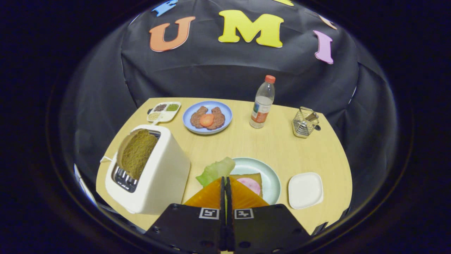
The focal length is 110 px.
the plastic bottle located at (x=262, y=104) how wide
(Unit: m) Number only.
0.063
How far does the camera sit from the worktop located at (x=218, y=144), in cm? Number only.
38.3
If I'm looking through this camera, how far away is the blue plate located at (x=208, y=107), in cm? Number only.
51.9
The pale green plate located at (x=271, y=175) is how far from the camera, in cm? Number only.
28.3
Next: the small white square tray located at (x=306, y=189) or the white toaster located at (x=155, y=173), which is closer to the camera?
white toaster
